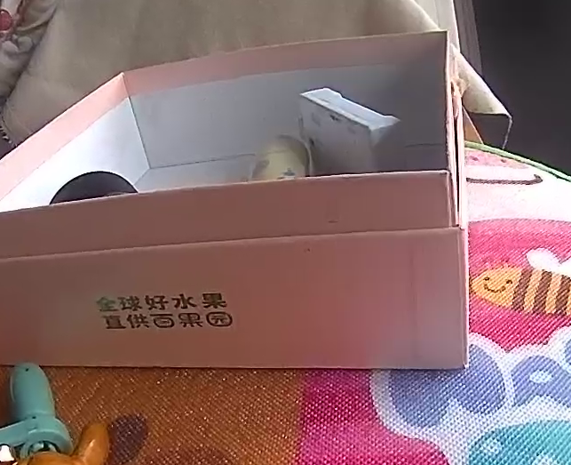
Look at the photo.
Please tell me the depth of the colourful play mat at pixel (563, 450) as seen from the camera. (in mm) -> 169 mm.
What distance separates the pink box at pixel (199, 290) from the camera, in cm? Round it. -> 21 cm.
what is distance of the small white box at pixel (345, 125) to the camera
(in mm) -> 295 mm.
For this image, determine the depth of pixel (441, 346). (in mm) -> 202 mm.
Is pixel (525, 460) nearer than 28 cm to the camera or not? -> Yes.
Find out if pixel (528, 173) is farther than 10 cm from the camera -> Yes.
